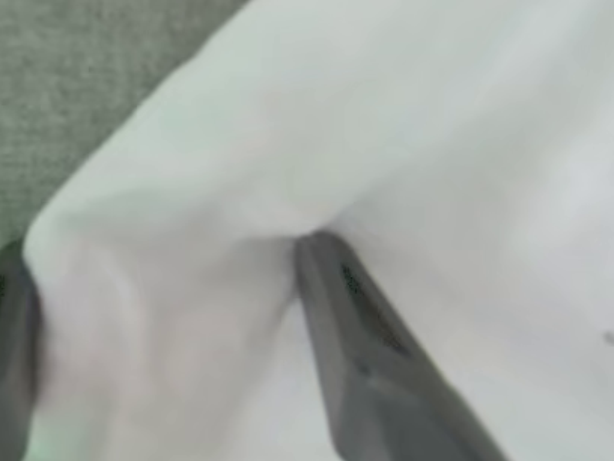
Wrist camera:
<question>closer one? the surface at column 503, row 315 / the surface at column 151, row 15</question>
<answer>The surface at column 151, row 15.</answer>
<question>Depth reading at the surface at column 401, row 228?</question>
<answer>104 millimetres.</answer>
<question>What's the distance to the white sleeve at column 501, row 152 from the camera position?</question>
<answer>101 millimetres.</answer>
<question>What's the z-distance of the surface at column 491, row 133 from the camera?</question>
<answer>100 millimetres.</answer>
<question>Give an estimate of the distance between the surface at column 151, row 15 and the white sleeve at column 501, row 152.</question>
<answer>49 millimetres.</answer>
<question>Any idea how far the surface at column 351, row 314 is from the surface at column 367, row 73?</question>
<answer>30 millimetres.</answer>
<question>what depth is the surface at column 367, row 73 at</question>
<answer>93 millimetres.</answer>
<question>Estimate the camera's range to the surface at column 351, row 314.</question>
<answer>89 millimetres.</answer>
